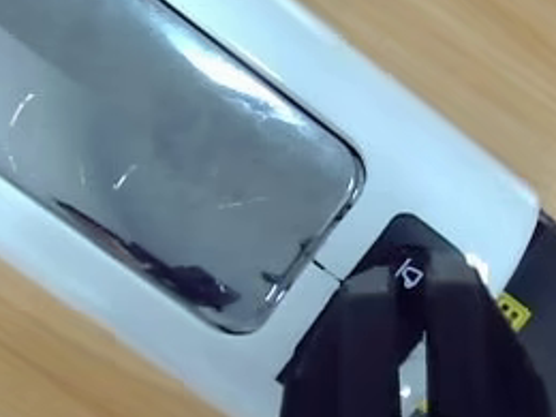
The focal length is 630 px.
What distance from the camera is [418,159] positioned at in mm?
146

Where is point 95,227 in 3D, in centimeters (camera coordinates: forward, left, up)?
(14.8, 3.9, -0.5)

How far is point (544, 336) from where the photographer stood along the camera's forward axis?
18.1cm

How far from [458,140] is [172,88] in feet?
0.223

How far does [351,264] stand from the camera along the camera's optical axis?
0.447ft

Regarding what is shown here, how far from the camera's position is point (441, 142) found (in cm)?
15.2

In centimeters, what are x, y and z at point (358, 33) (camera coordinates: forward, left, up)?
(36.5, -4.5, 9.6)

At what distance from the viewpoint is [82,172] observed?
14.7 cm

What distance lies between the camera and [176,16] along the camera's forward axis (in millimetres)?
151

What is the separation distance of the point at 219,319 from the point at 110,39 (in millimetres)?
63

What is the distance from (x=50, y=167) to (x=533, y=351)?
138mm

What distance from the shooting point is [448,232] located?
0.139m

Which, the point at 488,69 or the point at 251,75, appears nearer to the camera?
the point at 251,75

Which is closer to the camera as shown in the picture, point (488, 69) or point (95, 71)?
point (95, 71)

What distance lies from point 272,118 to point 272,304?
0.132 feet

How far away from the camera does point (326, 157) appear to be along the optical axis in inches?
5.58

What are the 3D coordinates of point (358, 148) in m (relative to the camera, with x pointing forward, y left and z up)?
(0.144, -0.018, 0.013)

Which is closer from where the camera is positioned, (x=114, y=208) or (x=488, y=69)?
(x=114, y=208)

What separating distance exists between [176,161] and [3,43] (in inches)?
1.66

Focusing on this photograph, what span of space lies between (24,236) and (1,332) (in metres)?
0.244

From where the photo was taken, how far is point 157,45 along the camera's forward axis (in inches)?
5.85
